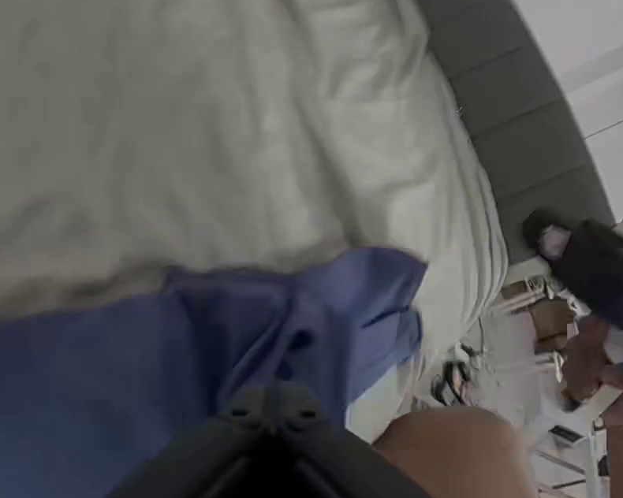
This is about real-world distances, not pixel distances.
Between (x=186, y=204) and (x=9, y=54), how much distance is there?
14.5 centimetres

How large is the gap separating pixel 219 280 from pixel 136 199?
2.70 inches

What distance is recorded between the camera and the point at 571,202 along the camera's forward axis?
37.30 inches

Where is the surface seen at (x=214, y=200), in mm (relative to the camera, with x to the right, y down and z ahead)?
(-67, -33, 304)

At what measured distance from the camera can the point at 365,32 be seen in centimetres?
70.8

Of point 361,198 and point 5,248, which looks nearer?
point 5,248

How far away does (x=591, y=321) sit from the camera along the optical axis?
0.356m

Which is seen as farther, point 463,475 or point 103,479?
point 463,475

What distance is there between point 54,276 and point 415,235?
47.4 centimetres

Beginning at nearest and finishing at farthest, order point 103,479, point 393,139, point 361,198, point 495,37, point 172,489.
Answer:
point 172,489, point 103,479, point 361,198, point 393,139, point 495,37

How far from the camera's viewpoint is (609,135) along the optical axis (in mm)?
4552

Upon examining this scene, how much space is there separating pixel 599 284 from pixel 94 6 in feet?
1.353

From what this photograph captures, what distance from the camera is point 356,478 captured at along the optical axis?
0.074 m

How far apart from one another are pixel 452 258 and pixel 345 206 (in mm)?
292

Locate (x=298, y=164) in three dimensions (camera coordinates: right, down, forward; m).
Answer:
(-0.012, -0.078, 0.407)

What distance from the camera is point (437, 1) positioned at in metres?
1.036

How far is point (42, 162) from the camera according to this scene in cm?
20.3

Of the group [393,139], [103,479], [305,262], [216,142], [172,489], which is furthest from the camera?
[393,139]

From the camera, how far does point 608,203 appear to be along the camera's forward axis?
908 millimetres

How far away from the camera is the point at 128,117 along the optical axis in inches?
10.22

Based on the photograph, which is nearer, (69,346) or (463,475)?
(69,346)

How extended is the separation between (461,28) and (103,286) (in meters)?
1.108

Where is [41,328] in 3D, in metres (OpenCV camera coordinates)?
(-0.116, 0.037, 0.170)
